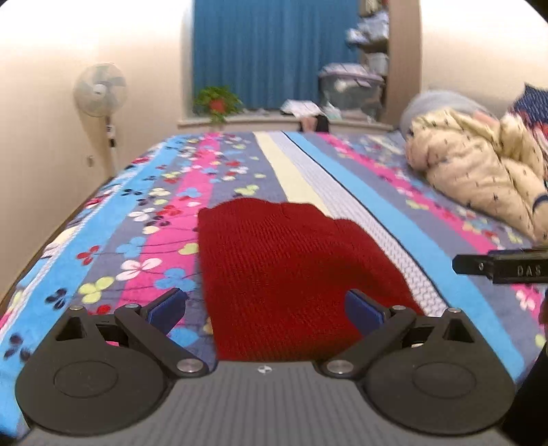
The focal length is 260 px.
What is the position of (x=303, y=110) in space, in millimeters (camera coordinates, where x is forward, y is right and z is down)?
(2114, 333, -1068)

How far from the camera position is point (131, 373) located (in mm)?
51

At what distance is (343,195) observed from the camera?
28.66 inches

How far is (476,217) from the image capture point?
65.1cm

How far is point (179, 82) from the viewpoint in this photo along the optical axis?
176.5 cm

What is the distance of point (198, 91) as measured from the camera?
2364 millimetres

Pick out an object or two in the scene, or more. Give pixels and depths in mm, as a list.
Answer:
- potted plant [218, 101]: 2076 mm
- standing fan [101, 93]: 1402 mm
- small red knitted garment [284, 271]: 294 mm
- crumpled cream jacket [476, 168]: 661 mm

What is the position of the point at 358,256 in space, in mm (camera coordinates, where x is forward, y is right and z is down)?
(319, 120, 35)

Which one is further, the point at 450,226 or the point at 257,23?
the point at 257,23

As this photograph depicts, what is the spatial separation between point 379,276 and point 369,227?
0.290m

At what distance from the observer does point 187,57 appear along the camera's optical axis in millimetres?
1937

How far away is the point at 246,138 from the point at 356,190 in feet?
2.887

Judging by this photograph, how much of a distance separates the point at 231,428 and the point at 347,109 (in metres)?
2.536

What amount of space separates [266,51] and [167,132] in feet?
4.522

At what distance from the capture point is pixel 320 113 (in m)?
2.115

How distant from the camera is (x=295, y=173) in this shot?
891 mm

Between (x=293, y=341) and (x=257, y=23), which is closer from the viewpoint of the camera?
(x=293, y=341)

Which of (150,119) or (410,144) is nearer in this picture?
(410,144)
